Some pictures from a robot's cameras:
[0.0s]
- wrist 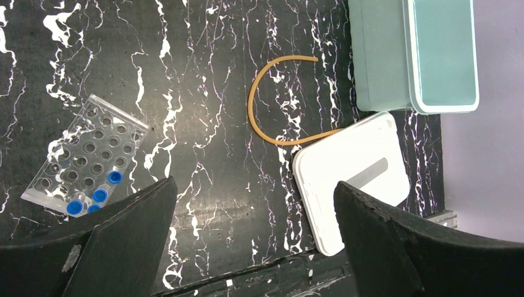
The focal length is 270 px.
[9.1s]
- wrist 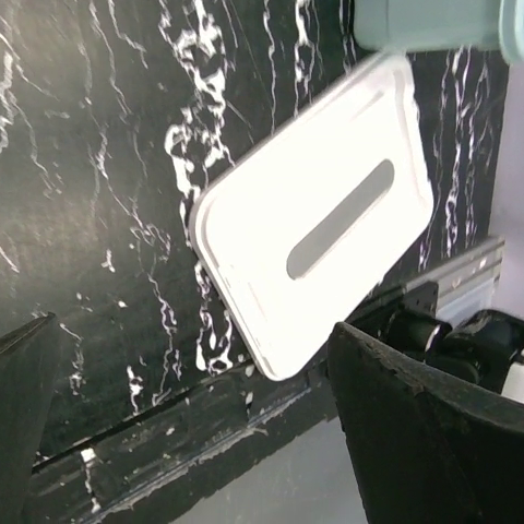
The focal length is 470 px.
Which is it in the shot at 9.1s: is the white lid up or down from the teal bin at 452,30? Down.
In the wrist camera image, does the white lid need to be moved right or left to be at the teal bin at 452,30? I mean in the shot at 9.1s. Right.
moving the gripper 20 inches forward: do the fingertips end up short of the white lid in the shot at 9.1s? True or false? False.
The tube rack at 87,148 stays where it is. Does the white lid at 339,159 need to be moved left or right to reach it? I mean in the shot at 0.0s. Left.
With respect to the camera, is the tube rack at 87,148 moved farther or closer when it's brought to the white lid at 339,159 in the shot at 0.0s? Farther.
